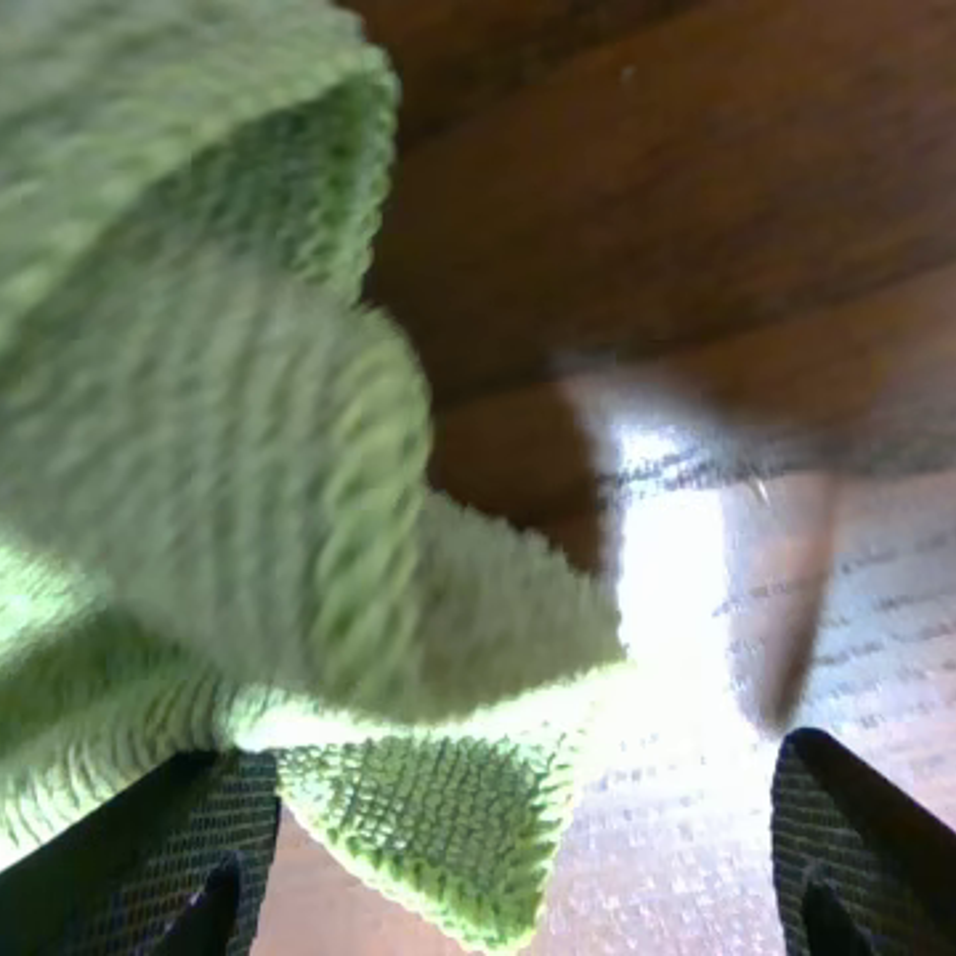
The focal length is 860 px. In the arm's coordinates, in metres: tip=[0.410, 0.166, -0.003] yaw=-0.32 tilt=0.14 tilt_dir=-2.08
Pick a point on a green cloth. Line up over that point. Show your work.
Green cloth: pixel (80, 553)
Spot straight below the gripper: (521, 790)
Error right in the picture ≈ -0.031 m
Error up in the picture ≈ 0.042 m
Picture right, in the arm's axes = (cos(yaw), sin(yaw)) = (cos(-0.32), sin(-0.32)) = (0.949, -0.315)
Picture up, in the arm's axes = (-sin(yaw), cos(yaw)) = (0.315, 0.949)
Move = error right * picture right + error up * picture up = -0.031 * (0.949, -0.315) + 0.042 * (0.315, 0.949) = (-0.016, 0.050) m
Target = tip + move = (0.410, 0.166) + (-0.016, 0.050) = (0.394, 0.216) m
Length of the move = sqrt((-0.016)^2 + 0.050^2) = 0.052 m
Lined up to begin with (within 0.02 m)? 0.052 >= 0.02, so no
